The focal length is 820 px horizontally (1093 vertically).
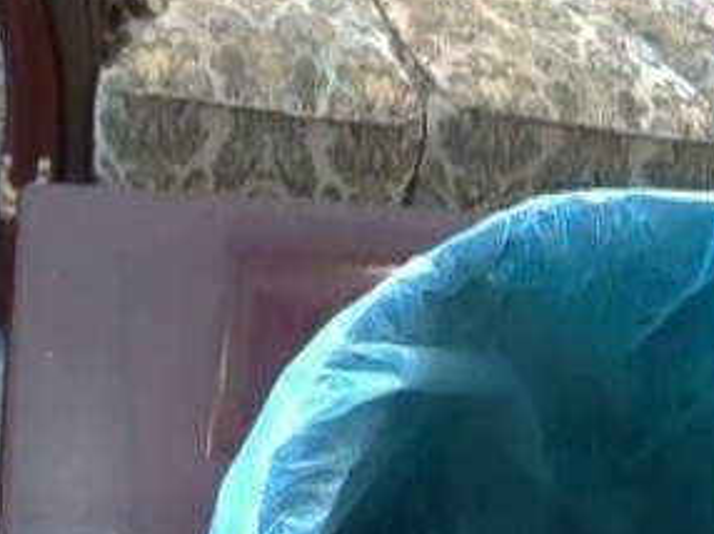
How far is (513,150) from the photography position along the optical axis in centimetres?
136.6

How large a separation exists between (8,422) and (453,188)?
90.5 centimetres

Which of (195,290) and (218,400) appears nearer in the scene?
(218,400)

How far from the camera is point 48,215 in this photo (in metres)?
0.78

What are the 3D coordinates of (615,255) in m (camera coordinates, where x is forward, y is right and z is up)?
(0.275, 0.080, 0.002)

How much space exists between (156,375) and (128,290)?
98 mm

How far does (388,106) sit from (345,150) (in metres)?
0.08

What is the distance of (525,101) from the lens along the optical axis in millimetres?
1361

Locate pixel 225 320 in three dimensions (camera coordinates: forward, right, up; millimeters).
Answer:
(731, -120, -36)

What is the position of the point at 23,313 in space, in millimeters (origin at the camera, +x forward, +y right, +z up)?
(666, -288, -28)

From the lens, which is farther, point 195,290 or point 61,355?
point 195,290

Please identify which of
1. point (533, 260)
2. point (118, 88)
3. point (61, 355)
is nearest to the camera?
point (533, 260)

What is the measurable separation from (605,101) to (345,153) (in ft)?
1.43

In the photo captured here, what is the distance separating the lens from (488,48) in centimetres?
143.8

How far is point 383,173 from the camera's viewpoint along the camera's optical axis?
1320 millimetres

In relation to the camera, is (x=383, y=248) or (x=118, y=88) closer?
(x=383, y=248)

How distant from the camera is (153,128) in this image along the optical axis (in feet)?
3.91

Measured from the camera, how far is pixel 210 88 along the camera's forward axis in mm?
1201

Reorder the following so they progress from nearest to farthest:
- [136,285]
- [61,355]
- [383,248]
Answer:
[61,355], [136,285], [383,248]

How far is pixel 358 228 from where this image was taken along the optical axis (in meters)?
0.90

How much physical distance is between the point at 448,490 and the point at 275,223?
58.9 cm

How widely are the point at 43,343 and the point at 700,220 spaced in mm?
535

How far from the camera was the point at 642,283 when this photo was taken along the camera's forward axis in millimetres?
279
